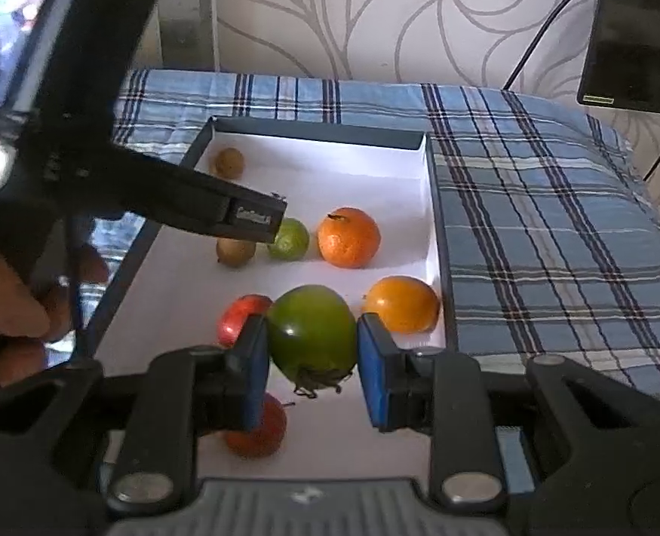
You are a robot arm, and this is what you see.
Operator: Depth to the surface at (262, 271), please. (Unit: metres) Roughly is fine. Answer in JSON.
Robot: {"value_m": 0.34}
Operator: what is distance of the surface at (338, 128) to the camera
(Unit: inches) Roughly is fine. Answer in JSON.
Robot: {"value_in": 17}
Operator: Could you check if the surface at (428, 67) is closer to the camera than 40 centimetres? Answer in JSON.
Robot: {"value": false}
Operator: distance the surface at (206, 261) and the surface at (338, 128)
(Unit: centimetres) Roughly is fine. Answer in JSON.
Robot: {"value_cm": 15}
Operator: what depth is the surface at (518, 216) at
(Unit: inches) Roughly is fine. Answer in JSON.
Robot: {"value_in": 16}
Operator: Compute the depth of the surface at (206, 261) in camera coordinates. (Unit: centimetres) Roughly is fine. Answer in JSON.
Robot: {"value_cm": 35}
